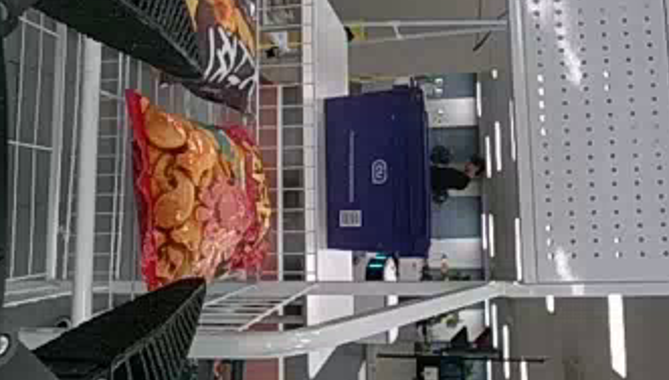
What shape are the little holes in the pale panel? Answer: They look like small round dots.
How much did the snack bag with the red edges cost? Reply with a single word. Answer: Unknown
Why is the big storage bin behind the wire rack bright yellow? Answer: It's dark blue, not yellow.
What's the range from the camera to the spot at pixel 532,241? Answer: 49.5 cm
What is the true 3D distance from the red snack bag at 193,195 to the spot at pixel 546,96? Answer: 40.6 cm
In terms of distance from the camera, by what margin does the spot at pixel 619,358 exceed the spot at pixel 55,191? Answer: 275.1 cm
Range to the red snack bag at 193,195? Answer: 34.2 cm
